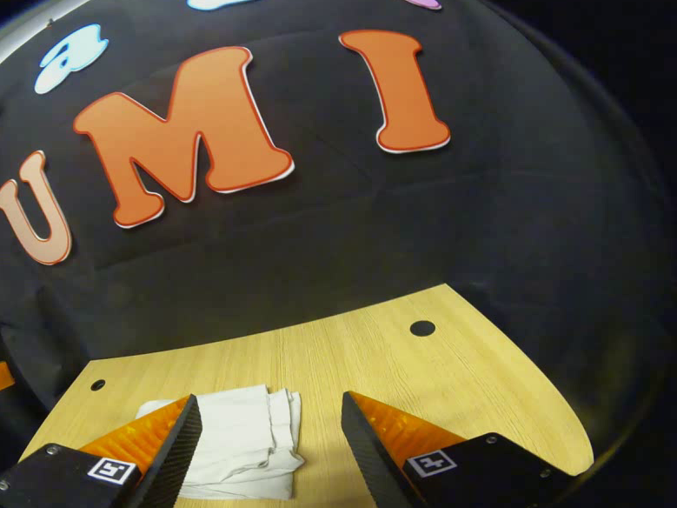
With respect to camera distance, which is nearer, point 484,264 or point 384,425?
point 384,425

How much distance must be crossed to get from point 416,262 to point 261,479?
0.55 m

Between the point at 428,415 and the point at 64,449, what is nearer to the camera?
the point at 64,449

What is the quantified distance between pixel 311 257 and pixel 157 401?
0.47m

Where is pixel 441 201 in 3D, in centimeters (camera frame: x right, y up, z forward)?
(21.8, 12.4, 54.4)

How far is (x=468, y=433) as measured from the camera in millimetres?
274

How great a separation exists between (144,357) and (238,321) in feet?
1.09

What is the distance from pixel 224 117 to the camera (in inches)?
14.78

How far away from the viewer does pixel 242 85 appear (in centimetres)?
35.7

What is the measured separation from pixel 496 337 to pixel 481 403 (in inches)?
6.47

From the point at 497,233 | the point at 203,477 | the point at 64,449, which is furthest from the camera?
the point at 497,233

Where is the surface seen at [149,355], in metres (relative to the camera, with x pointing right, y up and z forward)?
(-0.510, -0.318, 0.585)

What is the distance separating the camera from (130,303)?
500mm

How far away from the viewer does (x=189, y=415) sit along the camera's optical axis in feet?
0.34

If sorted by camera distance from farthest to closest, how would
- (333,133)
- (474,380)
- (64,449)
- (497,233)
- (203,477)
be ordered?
1. (497,233)
2. (333,133)
3. (474,380)
4. (203,477)
5. (64,449)

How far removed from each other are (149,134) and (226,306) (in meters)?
0.43

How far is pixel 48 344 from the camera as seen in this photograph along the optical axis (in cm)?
44.0

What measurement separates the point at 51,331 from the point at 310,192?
0.87m

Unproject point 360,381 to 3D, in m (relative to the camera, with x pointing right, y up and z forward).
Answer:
(0.048, -0.237, 0.423)

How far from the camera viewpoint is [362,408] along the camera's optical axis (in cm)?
12.1

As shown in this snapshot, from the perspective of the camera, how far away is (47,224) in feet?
1.19

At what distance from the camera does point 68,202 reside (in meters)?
0.36
